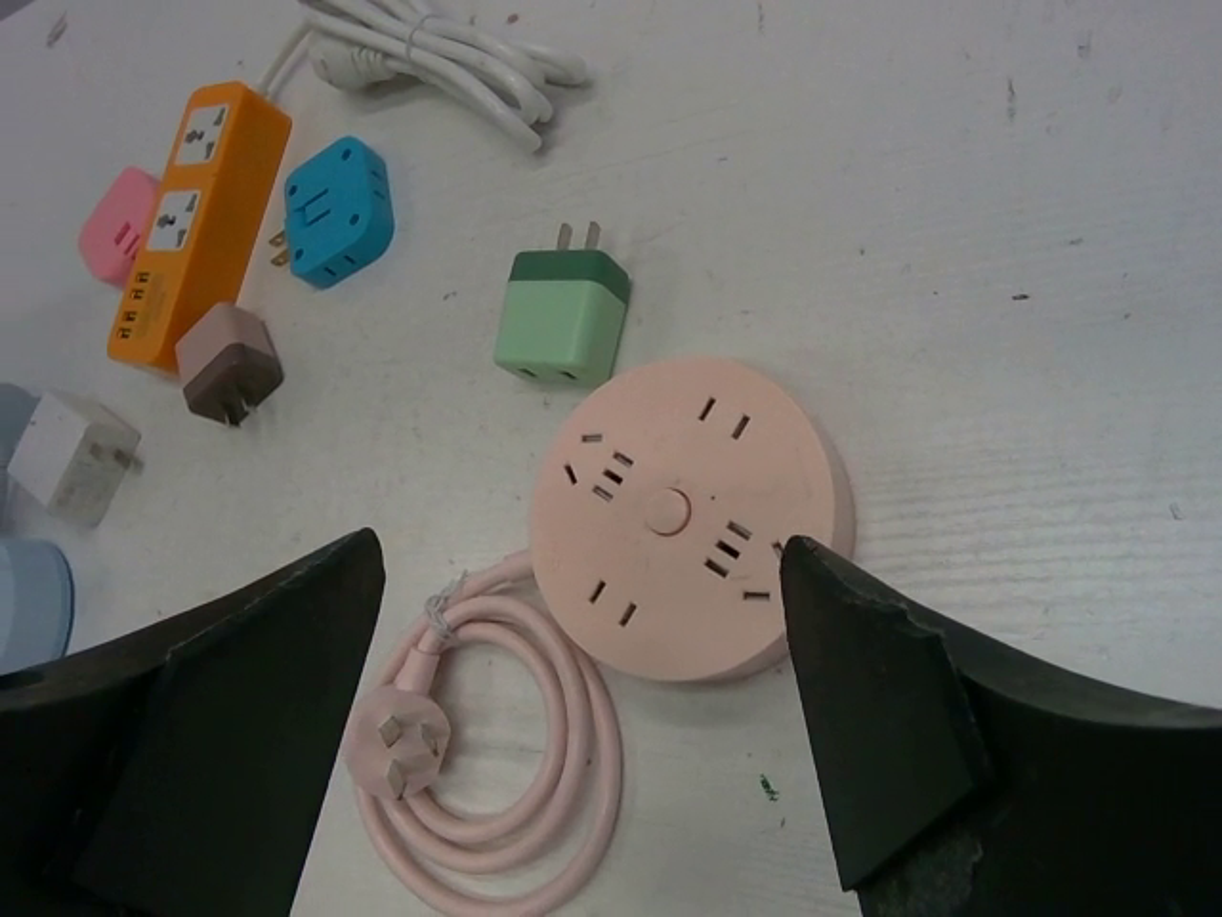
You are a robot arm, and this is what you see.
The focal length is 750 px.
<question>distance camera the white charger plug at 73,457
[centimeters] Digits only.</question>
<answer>38.7</answer>
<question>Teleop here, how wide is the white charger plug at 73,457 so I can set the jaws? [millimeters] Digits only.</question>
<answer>60</answer>
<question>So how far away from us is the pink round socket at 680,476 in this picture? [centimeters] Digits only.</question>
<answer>22.9</answer>
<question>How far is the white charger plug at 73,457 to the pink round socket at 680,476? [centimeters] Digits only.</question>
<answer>34.1</answer>
